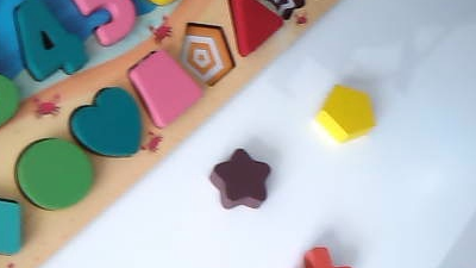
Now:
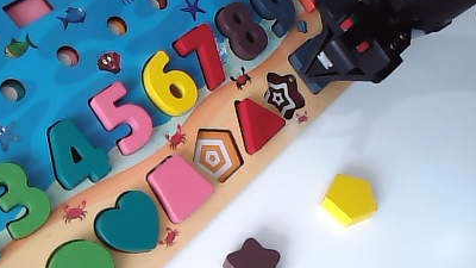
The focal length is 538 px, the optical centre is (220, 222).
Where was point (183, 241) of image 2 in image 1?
[167, 148]
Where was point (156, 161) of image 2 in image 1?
[138, 56]
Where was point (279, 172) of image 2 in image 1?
[273, 79]
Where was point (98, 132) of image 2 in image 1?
[72, 17]
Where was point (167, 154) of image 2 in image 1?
[151, 48]
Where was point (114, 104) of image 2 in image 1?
out of view
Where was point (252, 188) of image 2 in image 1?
[244, 95]
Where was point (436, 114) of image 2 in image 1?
[443, 27]
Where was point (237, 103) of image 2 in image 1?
out of view
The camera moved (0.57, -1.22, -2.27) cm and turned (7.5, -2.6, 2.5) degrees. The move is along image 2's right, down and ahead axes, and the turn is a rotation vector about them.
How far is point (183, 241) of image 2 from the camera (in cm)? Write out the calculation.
Same point in image 1: (167, 148)
Lens distortion: small
With the camera's turn undone = (167, 148) rotated by (-7.5, 2.6, -2.5) degrees = (190, 221)
Disparity in y = 221 - 241 = -20 px
Pixels from centre = 221 - 222 = -1 px
Depth = (focal length * move down - pixels from centre * move ahead) / disparity = (538 * (-1.22) - (-1) * (-2.27)) / (-20) = (-656.36 - 2.27) / (-20) = -658.63 / (-20) = 32.9 cm
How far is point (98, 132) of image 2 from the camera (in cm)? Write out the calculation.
Same point in image 1: (72, 17)
Lens distortion: small
With the camera's turn undone = (72, 17) rotated by (-7.5, 2.6, -2.5) degrees = (96, 102)
Disparity in y = 102 - 132 = -30 px
Pixels from centre = 102 - 222 = -120 px
Depth = (focal length * move down - pixels from centre * move ahead) / disparity = (538 * (-1.22) - (-120) * (-2.27)) / (-30) = (-656.36 - 272.4) / (-30) = -928.76 / (-30) = 31.0 cm
